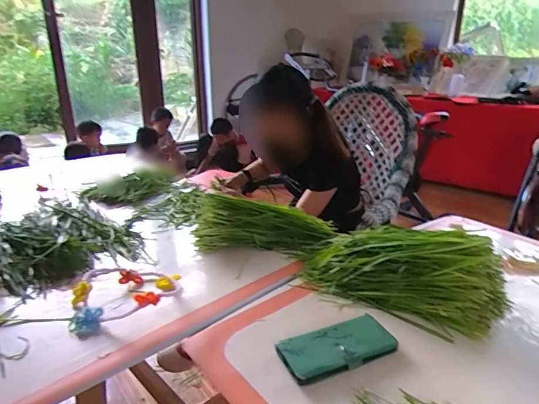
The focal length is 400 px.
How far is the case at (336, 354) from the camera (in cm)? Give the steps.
Opposite edges: (285, 366), (388, 331)
True span ≈ 15.3 cm
Apparent span = sqrt((388 - 285)^2 + (366 - 331)^2) = 109 px
Depth = focal length * true span / apparent span = 400 * 15.3 / 109 = 56.1 cm
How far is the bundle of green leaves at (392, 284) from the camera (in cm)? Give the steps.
Opposite edges: (331, 239), (509, 306)
True span ≈ 32.7 cm
Apparent span = sqrt((509 - 331)^2 + (306 - 239)^2) = 190 px
Depth = focal length * true span / apparent span = 400 * 32.7 / 190 = 68.8 cm
